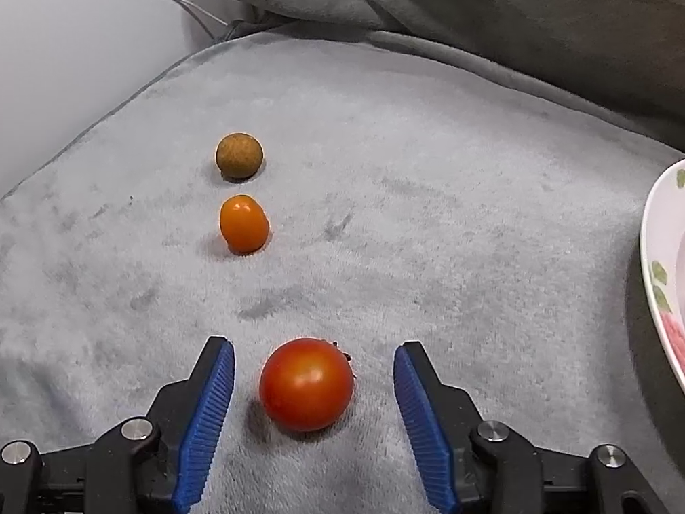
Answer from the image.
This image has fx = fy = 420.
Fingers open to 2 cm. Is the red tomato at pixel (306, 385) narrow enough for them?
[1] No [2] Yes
1
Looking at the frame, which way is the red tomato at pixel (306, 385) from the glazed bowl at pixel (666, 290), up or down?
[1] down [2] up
1
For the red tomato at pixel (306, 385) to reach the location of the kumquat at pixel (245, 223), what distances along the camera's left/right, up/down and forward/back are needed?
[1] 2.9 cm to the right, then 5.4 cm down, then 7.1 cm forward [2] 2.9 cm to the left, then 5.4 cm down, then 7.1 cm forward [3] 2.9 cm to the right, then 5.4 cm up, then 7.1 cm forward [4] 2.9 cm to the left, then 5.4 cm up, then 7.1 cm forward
4
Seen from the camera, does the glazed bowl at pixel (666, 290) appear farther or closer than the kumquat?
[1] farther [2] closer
2
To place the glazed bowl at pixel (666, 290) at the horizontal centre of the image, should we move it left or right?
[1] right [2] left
2
